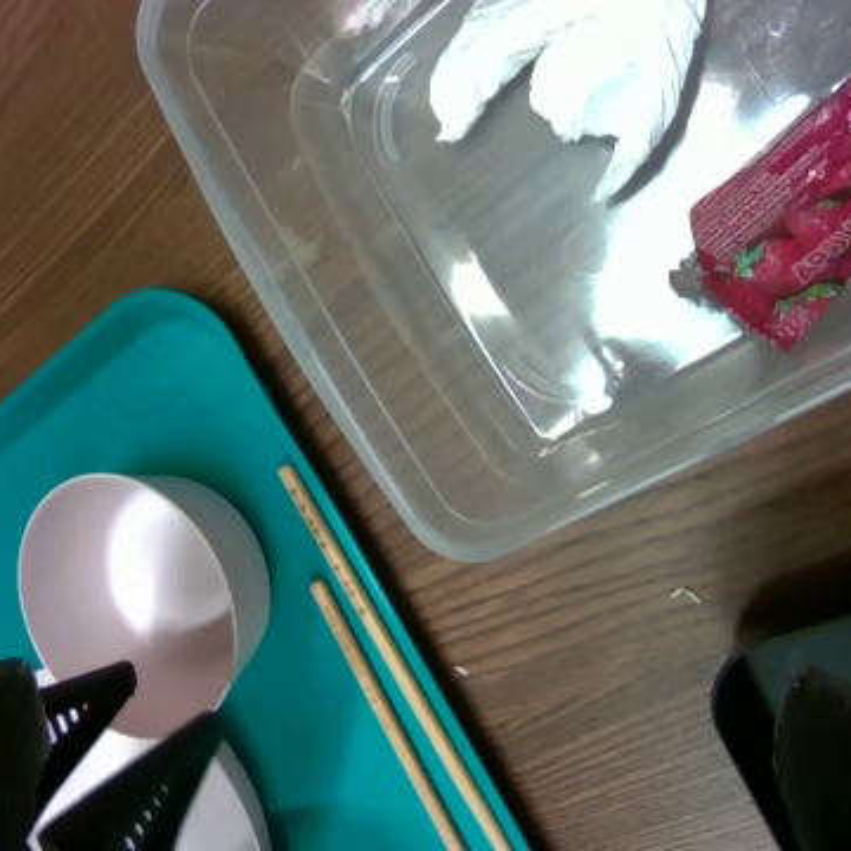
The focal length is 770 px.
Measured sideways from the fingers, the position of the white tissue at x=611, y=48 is 6.3 cm to the right.
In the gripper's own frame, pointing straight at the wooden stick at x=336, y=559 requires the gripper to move down.
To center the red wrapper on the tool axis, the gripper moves 10.9 cm to the right and 3.3 cm up.
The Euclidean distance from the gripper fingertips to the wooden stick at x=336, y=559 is 23.9 cm.
